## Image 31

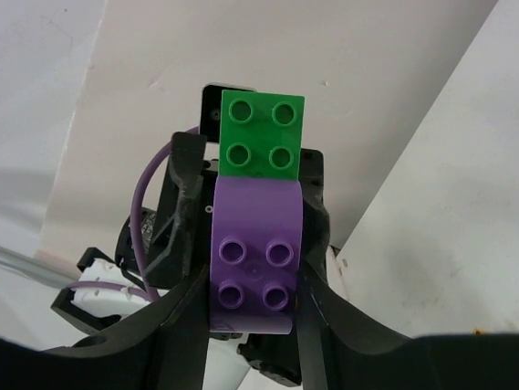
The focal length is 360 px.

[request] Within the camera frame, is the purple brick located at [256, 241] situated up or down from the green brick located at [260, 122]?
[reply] down
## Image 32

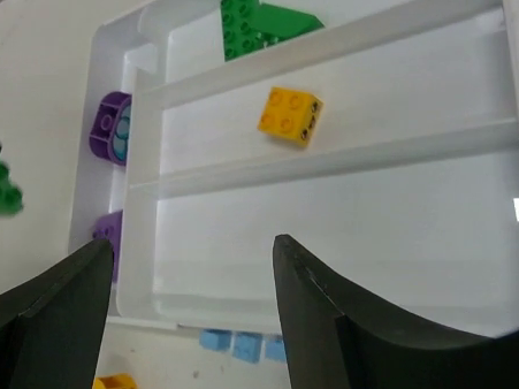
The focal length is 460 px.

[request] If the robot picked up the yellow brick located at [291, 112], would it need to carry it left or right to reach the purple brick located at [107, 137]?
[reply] left
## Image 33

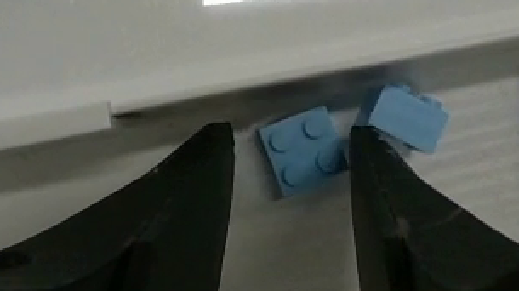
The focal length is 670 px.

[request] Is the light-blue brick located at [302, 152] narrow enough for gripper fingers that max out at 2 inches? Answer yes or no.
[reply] yes
